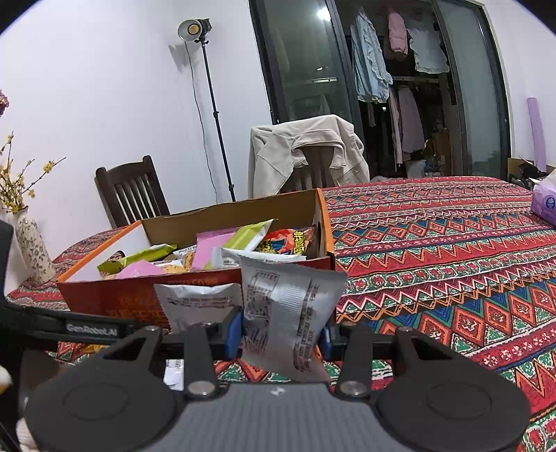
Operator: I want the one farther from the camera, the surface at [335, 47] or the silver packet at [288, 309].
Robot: the surface at [335, 47]
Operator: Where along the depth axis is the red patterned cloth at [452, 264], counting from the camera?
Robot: 25 centimetres
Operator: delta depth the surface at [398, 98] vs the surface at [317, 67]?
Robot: 85 centimetres
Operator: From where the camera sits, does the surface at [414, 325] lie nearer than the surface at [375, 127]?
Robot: yes
